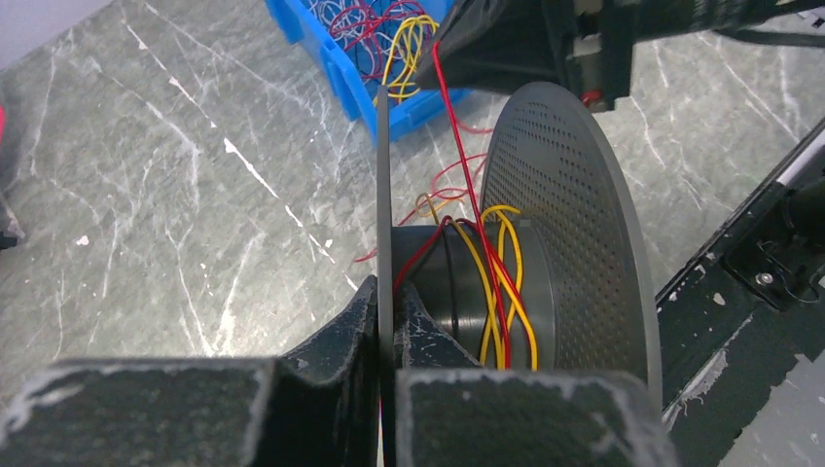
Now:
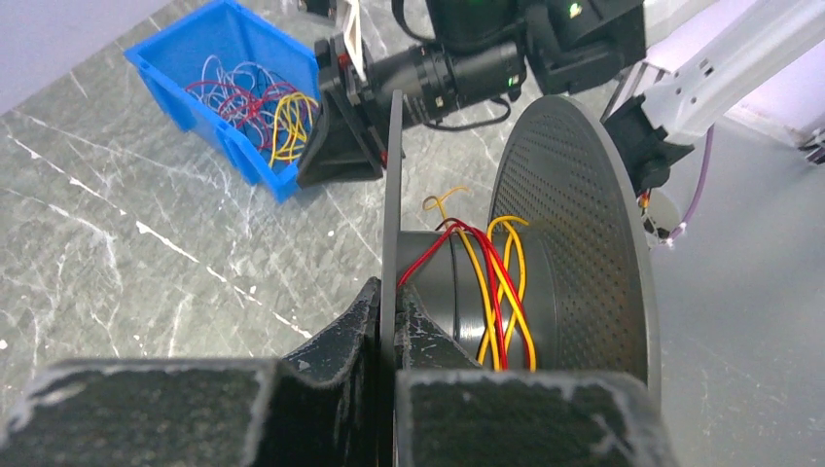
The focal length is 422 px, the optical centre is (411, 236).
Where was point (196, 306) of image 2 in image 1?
[266, 247]
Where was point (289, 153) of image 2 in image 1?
[400, 89]
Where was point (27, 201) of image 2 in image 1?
[128, 95]
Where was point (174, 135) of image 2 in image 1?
[280, 45]
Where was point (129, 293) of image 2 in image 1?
[204, 216]
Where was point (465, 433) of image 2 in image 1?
on the gripper
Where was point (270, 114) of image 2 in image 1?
[388, 37]
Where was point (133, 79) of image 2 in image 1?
out of view
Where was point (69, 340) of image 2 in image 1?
[141, 251]
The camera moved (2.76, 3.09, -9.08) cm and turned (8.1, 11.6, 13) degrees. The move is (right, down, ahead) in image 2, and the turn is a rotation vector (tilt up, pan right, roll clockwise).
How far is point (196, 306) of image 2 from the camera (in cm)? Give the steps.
Same point in image 1: (266, 247)
Lens distortion: small
Without the rotation = (266, 247) rotated by (-8.1, -11.6, -13) degrees = (173, 358)
Disparity in y = 358 - 306 = 52 px
Pixels from centre = 358 - 236 = 122 px
Depth = (focal length × move down - pixels from centre × move ahead) / disparity = (422 × 3.09 - 122 × (-9.08)) / 52 = (1303.98 - (-1107.76)) / 52 = 2411.74 / 52 = 46.4 cm
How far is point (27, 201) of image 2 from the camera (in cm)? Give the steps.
Same point in image 1: (128, 95)
Lens distortion: small
Without the rotation = (128, 95) rotated by (-8.1, -11.6, -13) degrees = (-29, 226)
Disparity in x = -29 - 27 = -56 px
Pixels from centre = -29 - 411 = -440 px
Depth = (focal length × move right - pixels from centre × move ahead) / disparity = (422 × 2.76 - (-440) × (-9.08)) / (-56) = (1164.72 - 3995.2) / (-56) = -2830.48 / (-56) = 50.5 cm
